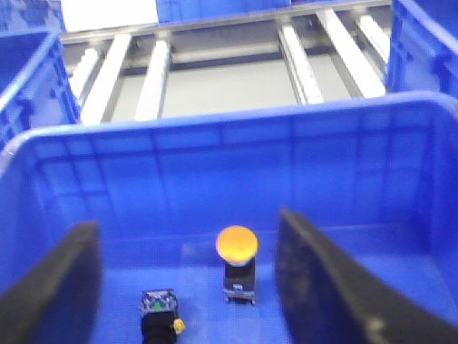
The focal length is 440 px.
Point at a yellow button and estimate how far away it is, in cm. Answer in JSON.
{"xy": [237, 244], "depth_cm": 40.6}
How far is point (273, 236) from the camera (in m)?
0.498
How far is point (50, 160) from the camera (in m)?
0.469
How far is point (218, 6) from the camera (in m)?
1.334
